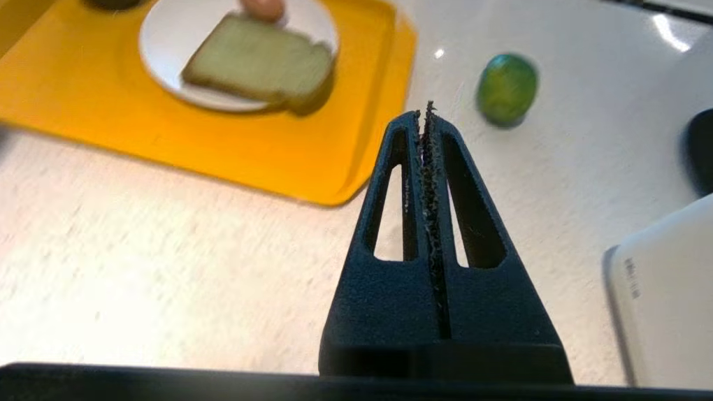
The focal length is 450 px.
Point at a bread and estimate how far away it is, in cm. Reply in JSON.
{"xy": [256, 64], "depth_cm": 44.8}
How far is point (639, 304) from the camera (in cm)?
36.1
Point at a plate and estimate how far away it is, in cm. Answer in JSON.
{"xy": [165, 38], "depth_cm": 46.6}
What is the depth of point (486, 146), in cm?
48.1
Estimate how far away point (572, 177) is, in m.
0.483
